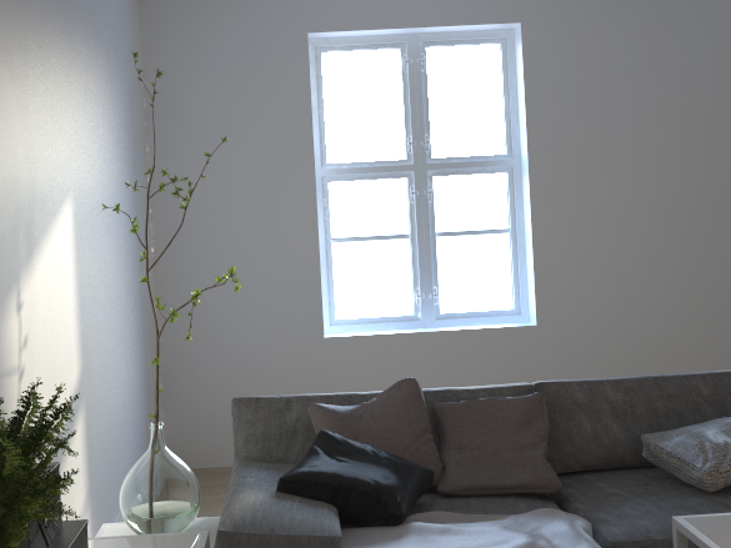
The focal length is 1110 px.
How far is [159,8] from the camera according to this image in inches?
239

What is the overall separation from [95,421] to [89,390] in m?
0.16

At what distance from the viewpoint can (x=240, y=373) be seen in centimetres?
621

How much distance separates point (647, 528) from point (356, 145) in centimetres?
360

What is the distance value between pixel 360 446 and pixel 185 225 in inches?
112

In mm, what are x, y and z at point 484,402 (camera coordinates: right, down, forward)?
(415, 450, 3926)

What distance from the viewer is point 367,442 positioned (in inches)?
149

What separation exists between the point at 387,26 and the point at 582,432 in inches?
118

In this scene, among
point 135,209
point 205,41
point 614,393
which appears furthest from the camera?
point 205,41

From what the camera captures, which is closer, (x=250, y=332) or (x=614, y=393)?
(x=614, y=393)

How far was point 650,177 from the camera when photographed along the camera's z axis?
630cm

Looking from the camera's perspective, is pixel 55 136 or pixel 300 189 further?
pixel 300 189

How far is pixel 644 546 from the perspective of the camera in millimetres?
3203

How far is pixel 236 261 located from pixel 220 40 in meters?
1.24

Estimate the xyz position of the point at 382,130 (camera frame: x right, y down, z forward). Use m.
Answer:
(0.10, -0.84, 6.44)

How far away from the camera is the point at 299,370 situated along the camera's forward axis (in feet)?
20.4

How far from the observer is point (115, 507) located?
15.1ft

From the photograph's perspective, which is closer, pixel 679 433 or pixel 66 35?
pixel 679 433

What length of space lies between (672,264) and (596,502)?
302cm

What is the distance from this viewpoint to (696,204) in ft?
20.8

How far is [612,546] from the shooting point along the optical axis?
320 centimetres

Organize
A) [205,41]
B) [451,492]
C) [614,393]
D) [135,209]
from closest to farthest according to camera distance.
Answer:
[451,492] → [614,393] → [135,209] → [205,41]

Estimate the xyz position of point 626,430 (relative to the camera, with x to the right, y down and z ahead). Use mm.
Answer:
(922, 551, 3979)
